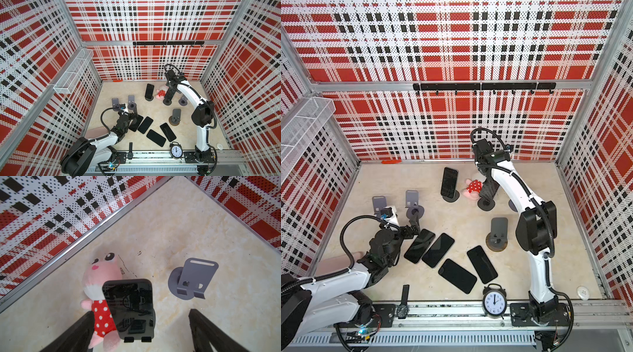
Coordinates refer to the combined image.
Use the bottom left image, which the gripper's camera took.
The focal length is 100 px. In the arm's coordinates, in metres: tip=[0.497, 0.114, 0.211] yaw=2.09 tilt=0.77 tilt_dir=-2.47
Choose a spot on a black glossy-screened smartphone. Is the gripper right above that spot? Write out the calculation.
Black glossy-screened smartphone: pixel (131, 310)
Where the gripper would land: (146, 308)
Offset right in the image ≈ -0.027 m
Offset up in the image ≈ -0.002 m
Image right, in the arm's axes = (cos(yaw), sin(yaw)) = (cos(2.09), sin(2.09)) = (-0.496, 0.868)
Image up, in the arm's axes = (-sin(yaw), cos(yaw)) = (-0.868, -0.496)
Move = offset right × image right + offset up × image up = -0.027 × (-0.496, 0.868) + (-0.002) × (-0.868, -0.496) = (0.015, -0.022) m
New position = tip + move = (0.497, 0.114) + (0.015, -0.022) = (0.512, 0.092) m
Distance to move = √(0.015² + (-0.022)²) = 0.027 m
Lined up (within 0.02 m)? 0.027 ≥ 0.02, so no
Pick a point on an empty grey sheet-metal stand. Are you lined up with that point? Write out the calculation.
Empty grey sheet-metal stand: pixel (193, 279)
Where the gripper would land: (146, 308)
Offset right in the image ≈ 0.093 m
Offset up in the image ≈ 0.046 m
Image right, in the arm's axes = (cos(yaw), sin(yaw)) = (cos(2.09), sin(2.09)) = (-0.496, 0.868)
Image up, in the arm's axes = (-sin(yaw), cos(yaw)) = (-0.868, -0.496)
Move = offset right × image right + offset up × image up = 0.093 × (-0.496, 0.868) + 0.046 × (-0.868, -0.496) = (-0.086, 0.058) m
New position = tip + move = (0.497, 0.114) + (-0.086, 0.058) = (0.411, 0.172) m
Distance to move = √((-0.086)² + 0.058²) = 0.104 m
Lined up (within 0.02 m)? 0.104 ≥ 0.02, so no
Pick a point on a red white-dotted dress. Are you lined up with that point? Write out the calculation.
Red white-dotted dress: pixel (101, 321)
Where the gripper would land: (146, 308)
Offset right in the image ≈ -0.107 m
Offset up in the image ≈ -0.034 m
Image right, in the arm's axes = (cos(yaw), sin(yaw)) = (cos(2.09), sin(2.09)) = (-0.496, 0.868)
Image up, in the arm's axes = (-sin(yaw), cos(yaw)) = (-0.868, -0.496)
Move = offset right × image right + offset up × image up = -0.107 × (-0.496, 0.868) + (-0.034) × (-0.868, -0.496) = (0.083, -0.076) m
New position = tip + move = (0.497, 0.114) + (0.083, -0.076) = (0.580, 0.038) m
Distance to move = √(0.083² + (-0.076)²) = 0.113 m
Lined up (within 0.02 m)? 0.113 ≥ 0.02, so no
